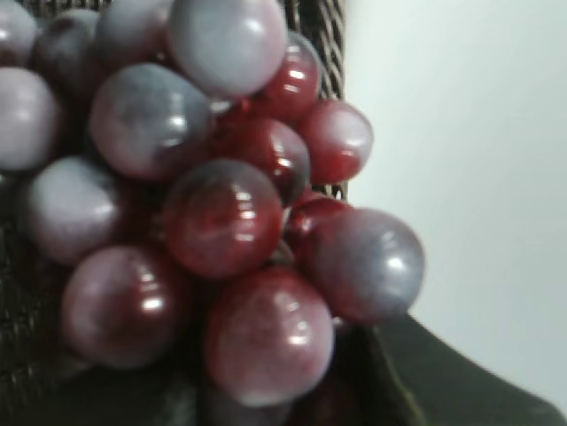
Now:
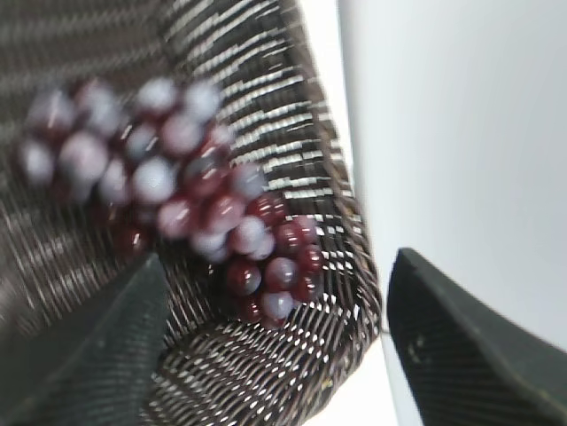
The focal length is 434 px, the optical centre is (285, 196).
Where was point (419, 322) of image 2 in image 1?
on the gripper
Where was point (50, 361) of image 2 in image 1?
on the gripper
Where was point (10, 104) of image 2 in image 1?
out of view
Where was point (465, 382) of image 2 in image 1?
on the gripper
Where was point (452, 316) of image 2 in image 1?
on the gripper
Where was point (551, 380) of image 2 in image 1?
on the gripper
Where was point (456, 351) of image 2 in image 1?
on the gripper
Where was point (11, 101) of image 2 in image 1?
out of view
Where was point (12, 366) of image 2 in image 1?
on the gripper
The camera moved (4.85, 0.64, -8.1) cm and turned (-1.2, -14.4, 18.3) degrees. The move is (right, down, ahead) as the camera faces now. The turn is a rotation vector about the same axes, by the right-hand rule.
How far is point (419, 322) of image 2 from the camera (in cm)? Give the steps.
Same point in image 1: it moves with the camera, so can't triangulate
Depth by eye: about 9.9 cm
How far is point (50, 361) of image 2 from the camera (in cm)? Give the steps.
Same point in image 1: it moves with the camera, so can't triangulate
Depth by eye: about 7.2 cm
